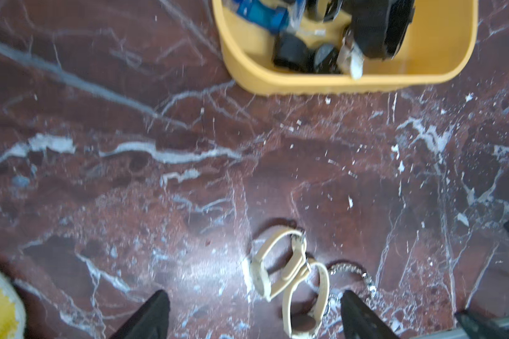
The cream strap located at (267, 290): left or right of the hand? right
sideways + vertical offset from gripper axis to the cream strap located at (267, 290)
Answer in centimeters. right 1.0 and down 8.5
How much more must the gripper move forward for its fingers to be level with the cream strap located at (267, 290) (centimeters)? 7.1
